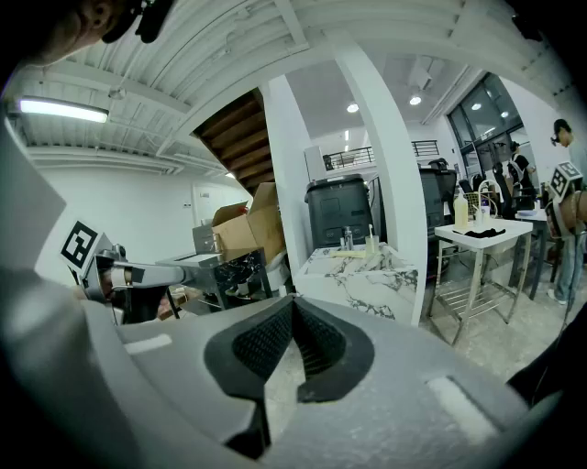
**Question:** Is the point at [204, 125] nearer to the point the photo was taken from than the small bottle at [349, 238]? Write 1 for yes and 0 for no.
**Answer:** 0

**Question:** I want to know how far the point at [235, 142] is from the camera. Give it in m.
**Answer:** It's roughly 1.99 m from the lens.

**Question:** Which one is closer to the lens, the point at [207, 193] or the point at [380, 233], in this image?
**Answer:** the point at [380, 233]

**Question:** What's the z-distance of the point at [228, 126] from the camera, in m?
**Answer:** Approximately 1.71 m.

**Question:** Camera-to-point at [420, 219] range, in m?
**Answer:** 0.67 m, roughly.

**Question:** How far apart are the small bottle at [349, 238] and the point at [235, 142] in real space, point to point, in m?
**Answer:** Somewhere around 2.37 m.

